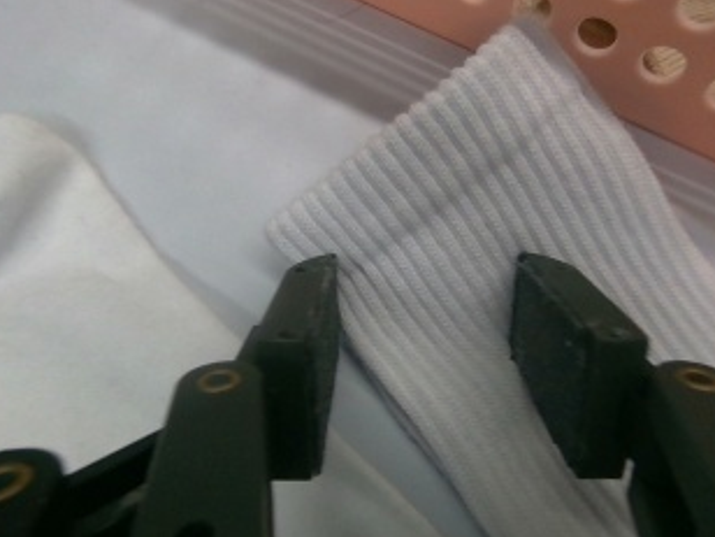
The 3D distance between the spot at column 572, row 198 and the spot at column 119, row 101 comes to 4.5 inches.
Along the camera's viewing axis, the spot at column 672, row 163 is 4.7 inches out.
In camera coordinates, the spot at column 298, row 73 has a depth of 5.3 inches.
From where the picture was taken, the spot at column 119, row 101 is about 5.3 inches away.
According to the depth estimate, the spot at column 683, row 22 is 3.6 inches from the camera.
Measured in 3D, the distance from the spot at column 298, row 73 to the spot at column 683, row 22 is 3.5 inches.
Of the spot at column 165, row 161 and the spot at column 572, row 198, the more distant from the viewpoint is the spot at column 165, row 161.
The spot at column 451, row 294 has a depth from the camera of 3.7 inches.
